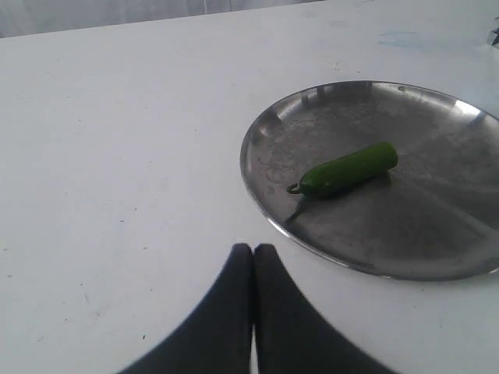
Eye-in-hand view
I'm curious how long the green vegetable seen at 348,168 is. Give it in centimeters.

10

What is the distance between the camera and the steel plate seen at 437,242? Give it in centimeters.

28

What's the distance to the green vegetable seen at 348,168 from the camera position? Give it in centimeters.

31

